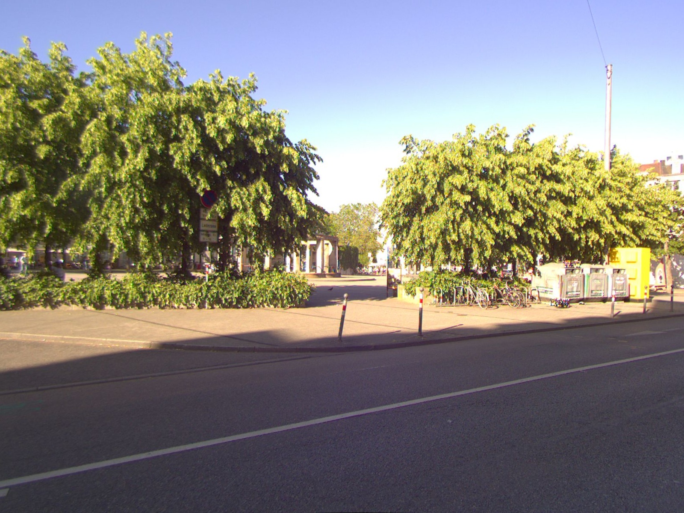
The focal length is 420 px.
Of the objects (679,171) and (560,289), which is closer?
(560,289)

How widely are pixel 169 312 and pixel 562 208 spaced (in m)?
15.3

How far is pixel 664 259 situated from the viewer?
30.0 m

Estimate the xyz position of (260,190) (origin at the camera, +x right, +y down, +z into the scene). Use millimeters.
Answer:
(-2528, -2000, 13330)

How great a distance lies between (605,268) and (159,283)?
17771mm

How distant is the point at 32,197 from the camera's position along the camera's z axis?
1177 centimetres

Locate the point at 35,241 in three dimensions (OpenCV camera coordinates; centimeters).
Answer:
(-874, -42, 1250)

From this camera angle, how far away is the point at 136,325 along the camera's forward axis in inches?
395

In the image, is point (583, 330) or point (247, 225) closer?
point (583, 330)

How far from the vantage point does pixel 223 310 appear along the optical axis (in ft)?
41.9

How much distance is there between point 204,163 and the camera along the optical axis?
12935 mm

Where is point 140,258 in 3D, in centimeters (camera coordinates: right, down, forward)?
(-608, 7, 1308)

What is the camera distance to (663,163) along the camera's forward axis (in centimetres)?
6998

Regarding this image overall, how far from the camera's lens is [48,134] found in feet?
38.2

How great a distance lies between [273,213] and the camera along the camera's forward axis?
45.3 feet

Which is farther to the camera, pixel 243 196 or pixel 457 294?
pixel 457 294

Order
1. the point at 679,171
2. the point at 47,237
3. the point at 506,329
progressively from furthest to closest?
the point at 679,171 → the point at 47,237 → the point at 506,329

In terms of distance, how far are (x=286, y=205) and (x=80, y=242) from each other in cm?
598

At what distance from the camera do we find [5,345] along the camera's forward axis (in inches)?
315

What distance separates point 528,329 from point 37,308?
1370 cm

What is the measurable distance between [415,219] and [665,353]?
33.4 feet

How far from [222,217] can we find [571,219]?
13925 millimetres

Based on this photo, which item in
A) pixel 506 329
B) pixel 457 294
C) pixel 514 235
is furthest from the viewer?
pixel 514 235
